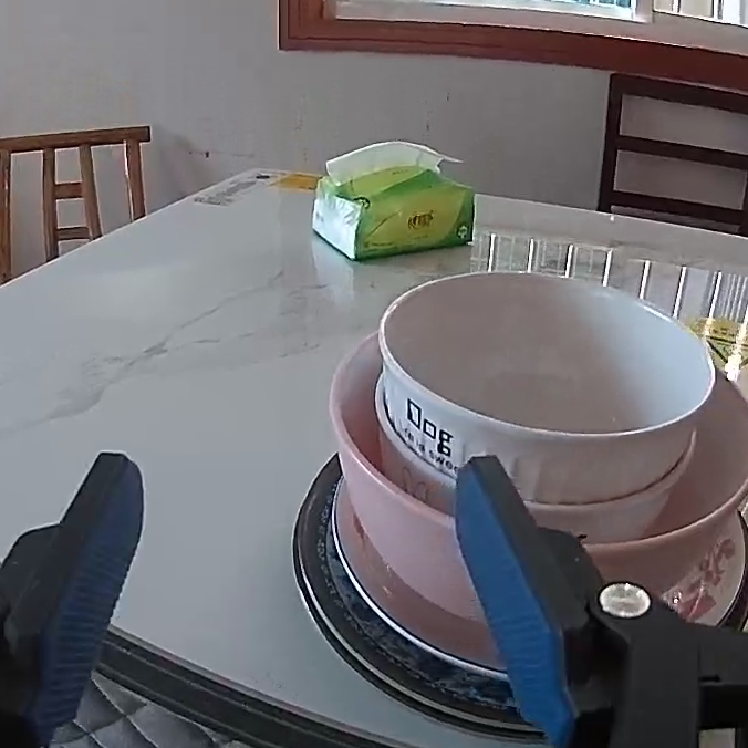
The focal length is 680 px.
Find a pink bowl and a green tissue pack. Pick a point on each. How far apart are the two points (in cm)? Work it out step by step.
Pink bowl: at (415, 541), depth ≈ 17.8 cm
Green tissue pack: at (384, 201), depth ≈ 60.1 cm
Gap in the image plane ≈ 15.3 cm
Depth gap = 60.1 - 17.8 = 42.3 cm
Total distance = √(gap in the image plane² + depth gap²) = √(15.3² + 42.3²) = 45.0 cm
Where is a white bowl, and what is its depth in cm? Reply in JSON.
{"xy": [557, 376], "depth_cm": 23.8}
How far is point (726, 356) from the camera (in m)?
0.426
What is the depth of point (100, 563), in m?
0.089
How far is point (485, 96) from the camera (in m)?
1.266
